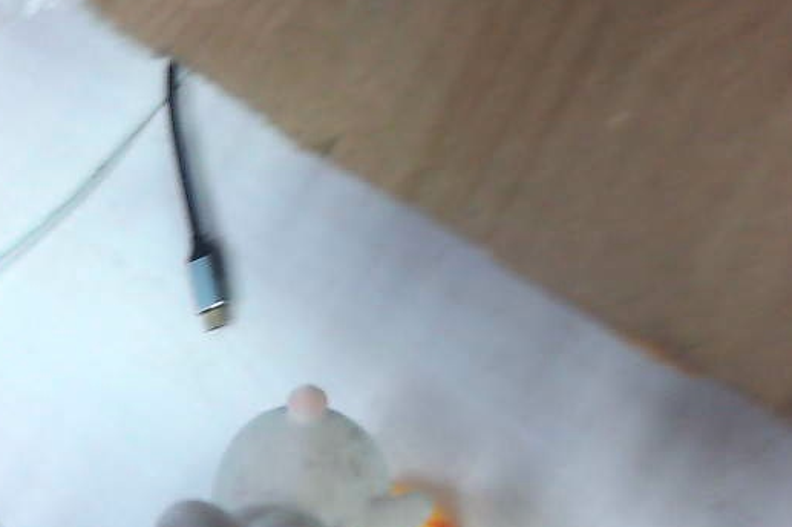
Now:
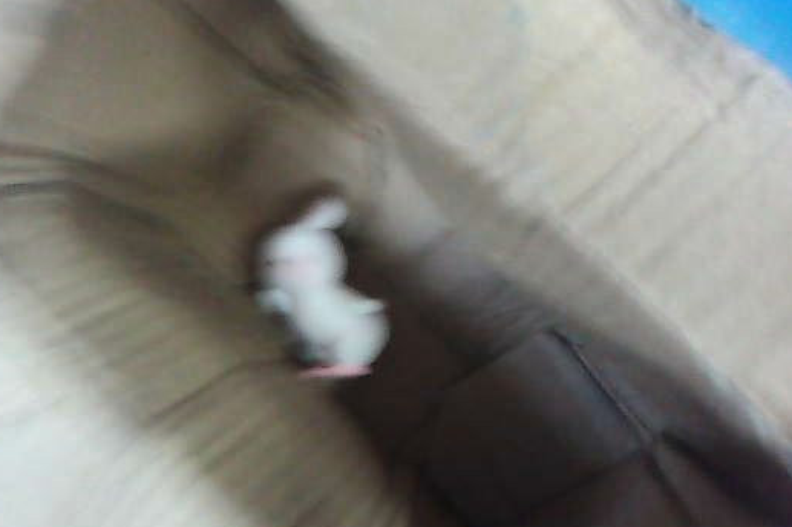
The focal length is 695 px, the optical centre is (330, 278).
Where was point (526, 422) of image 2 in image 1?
out of view
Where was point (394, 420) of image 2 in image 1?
out of view
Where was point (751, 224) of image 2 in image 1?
out of view
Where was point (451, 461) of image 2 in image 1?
out of view
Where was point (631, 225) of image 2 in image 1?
out of view
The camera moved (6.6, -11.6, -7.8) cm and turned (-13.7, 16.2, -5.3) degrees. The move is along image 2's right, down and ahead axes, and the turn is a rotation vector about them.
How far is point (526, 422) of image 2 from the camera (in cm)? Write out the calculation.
In image 1: out of view, so can't triangulate
Depth by eye ≈ 27.2 cm
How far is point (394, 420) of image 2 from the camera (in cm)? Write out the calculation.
In image 1: out of view, so can't triangulate
Depth by eye ≈ 28.3 cm
